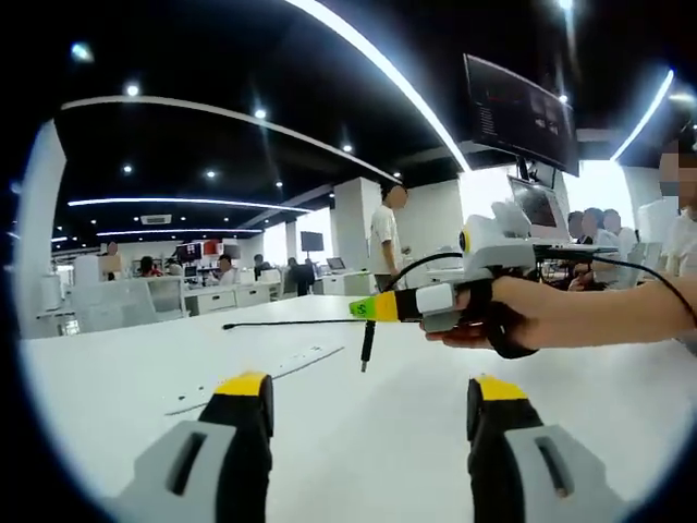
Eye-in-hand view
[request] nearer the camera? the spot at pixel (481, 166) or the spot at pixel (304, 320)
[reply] spot at pixel (304, 320)
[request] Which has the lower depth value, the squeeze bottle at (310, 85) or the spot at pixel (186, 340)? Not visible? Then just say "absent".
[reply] absent
